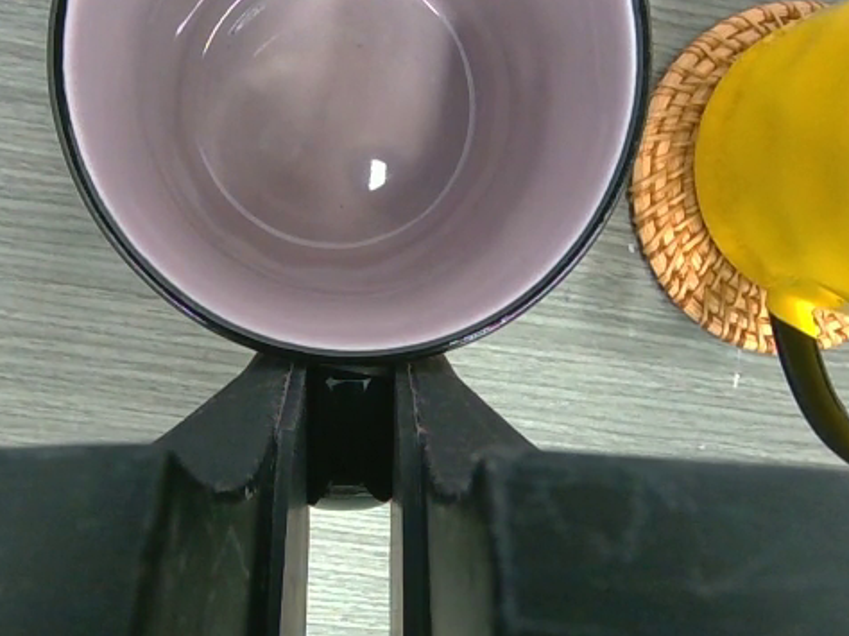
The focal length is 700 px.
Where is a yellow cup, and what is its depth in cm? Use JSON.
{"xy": [812, 149], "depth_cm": 15.2}
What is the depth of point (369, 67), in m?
0.138
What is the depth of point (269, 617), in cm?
6.8
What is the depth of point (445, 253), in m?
0.128
